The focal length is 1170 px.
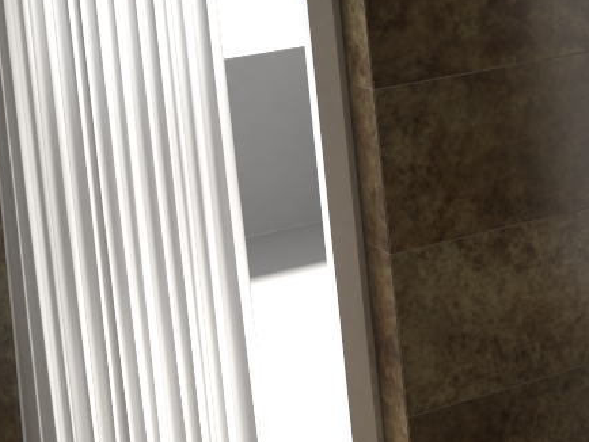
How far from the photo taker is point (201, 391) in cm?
250

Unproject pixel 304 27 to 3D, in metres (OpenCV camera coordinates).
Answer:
(0.03, -0.42, 2.58)

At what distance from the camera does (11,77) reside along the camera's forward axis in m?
2.18

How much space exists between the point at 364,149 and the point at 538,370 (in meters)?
0.65

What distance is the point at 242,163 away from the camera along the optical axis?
5274mm

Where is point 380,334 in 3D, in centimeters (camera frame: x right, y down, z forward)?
(19, 24, 277)

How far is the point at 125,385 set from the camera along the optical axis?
2.44m

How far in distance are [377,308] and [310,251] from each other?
2.35 meters

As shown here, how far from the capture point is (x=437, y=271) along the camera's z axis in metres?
2.70

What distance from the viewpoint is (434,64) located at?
2587 mm

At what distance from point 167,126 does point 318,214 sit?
10.3 ft

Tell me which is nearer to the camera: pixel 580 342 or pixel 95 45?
pixel 95 45

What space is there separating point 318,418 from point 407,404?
961 millimetres

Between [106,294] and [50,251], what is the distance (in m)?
0.14

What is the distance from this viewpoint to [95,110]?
2279mm

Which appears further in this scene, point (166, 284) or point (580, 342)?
point (580, 342)

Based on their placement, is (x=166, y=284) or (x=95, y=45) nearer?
(x=95, y=45)

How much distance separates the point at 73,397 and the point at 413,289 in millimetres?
768

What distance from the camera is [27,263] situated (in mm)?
2268

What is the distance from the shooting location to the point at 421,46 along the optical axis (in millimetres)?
2563

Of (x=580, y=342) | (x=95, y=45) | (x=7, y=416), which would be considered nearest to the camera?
(x=95, y=45)

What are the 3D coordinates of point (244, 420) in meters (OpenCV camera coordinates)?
(-0.10, 0.38, 2.52)

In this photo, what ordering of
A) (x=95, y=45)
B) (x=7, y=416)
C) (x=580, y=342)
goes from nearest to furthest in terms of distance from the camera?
1. (x=95, y=45)
2. (x=7, y=416)
3. (x=580, y=342)
